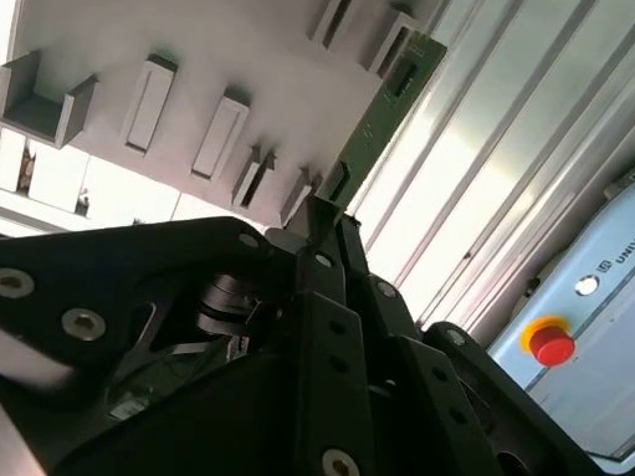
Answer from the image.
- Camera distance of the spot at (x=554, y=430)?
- 4.0 in.
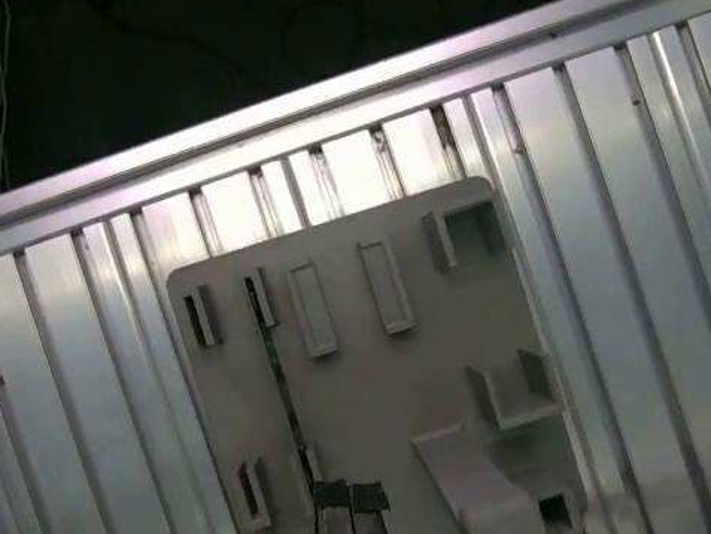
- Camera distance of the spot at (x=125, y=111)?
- 45.2 in.
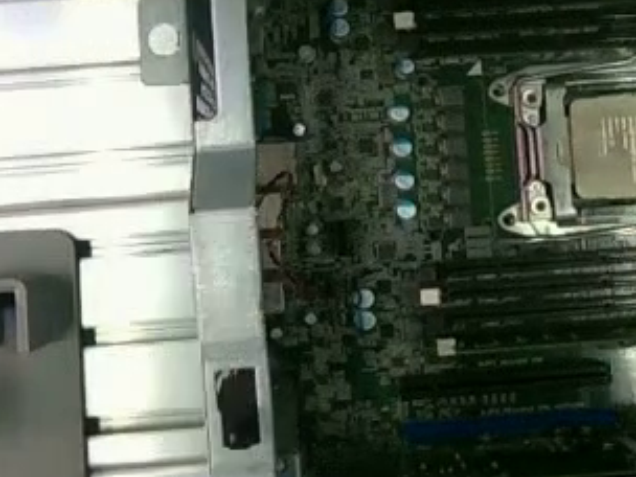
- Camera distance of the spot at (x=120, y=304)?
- 14.7 in.
